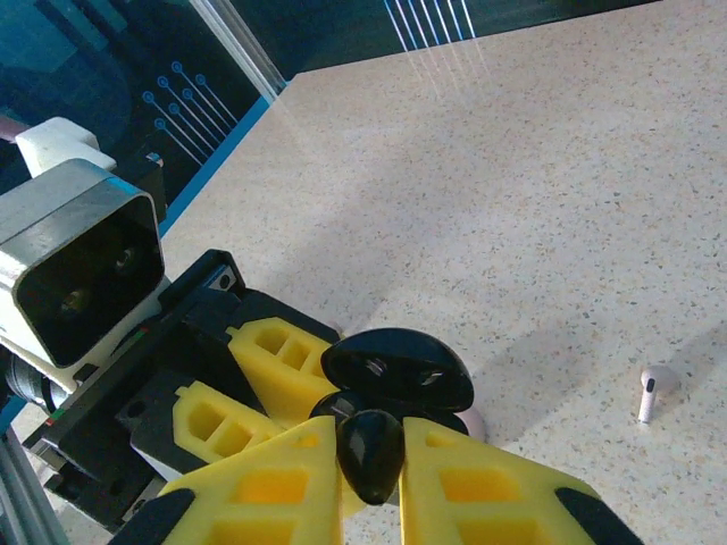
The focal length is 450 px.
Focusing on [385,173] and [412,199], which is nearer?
[412,199]

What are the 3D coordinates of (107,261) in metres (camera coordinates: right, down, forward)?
(-0.069, -0.004, 0.119)

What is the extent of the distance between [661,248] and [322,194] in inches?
13.94

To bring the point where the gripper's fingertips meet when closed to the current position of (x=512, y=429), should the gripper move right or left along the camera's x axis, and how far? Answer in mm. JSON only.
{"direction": "right", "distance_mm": 89}

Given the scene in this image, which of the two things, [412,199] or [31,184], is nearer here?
[31,184]

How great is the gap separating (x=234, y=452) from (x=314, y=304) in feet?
0.968

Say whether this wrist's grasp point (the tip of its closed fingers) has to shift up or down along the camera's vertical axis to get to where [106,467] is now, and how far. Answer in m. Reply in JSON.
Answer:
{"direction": "down", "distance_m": 0.027}

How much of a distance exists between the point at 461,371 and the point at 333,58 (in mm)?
737

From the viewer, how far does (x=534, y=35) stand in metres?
0.508

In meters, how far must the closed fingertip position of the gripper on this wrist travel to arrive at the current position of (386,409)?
0.039

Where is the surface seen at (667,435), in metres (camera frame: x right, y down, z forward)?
(0.159, 0.083, 0.231)

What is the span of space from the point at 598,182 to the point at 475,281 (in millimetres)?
123

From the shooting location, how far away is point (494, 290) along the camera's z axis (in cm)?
33.6

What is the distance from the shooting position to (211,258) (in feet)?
0.613

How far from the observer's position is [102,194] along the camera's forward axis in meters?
0.111

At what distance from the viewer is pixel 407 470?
0.070 meters

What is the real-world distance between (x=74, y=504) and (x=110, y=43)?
2.432ft

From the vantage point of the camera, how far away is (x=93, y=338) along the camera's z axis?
12.8 centimetres

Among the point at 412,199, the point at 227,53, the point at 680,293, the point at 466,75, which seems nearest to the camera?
the point at 680,293

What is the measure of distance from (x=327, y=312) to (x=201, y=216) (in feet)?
1.154

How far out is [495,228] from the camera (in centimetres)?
36.9

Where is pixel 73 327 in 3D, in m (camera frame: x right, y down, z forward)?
(-0.079, 0.014, 0.119)

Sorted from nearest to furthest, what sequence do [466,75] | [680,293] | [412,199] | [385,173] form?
[680,293] < [412,199] < [385,173] < [466,75]

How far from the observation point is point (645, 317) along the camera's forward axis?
27.1 cm

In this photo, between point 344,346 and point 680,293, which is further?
point 680,293

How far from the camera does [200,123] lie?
31.18 inches

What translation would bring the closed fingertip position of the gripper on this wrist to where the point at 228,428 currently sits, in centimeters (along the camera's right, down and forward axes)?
(-4.2, 1.1, 4.0)
